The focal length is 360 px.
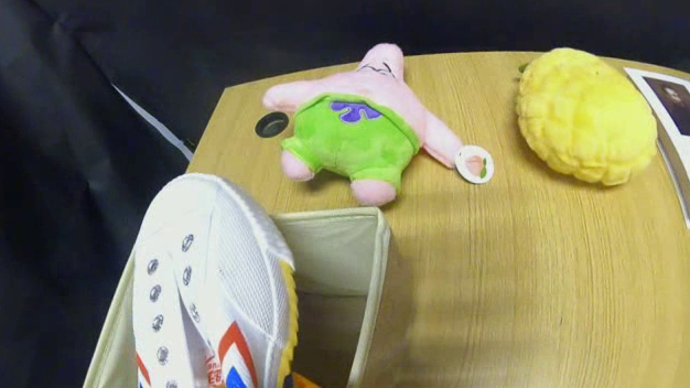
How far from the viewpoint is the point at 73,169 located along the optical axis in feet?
2.121

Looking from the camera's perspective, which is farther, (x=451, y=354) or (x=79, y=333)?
(x=79, y=333)

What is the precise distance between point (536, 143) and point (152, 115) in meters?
0.915

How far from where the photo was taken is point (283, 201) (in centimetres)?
46.4

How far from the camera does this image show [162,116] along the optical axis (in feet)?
2.888

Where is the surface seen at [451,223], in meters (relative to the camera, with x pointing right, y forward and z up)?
(0.115, 0.374, -0.033)

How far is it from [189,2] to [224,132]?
334 mm

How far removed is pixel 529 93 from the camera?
346mm

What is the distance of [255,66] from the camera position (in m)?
0.737

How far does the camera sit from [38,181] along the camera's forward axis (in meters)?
0.555

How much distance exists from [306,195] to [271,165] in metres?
0.094

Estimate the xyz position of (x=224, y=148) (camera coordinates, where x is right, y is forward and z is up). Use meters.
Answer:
(-0.197, 0.573, 0.091)

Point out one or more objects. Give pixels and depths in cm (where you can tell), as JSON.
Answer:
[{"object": "wooden table", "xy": [571, 316]}, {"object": "open beige fabric storage box", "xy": [366, 305]}, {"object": "yellow plush ball", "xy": [584, 117]}, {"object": "white canvas shoe", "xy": [207, 295], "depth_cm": 12.8}]

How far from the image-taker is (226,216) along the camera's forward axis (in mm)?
148

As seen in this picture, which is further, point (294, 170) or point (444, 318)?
point (294, 170)

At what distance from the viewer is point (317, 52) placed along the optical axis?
68.6 centimetres

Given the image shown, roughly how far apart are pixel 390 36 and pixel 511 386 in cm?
64.2

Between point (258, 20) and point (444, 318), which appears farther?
point (258, 20)
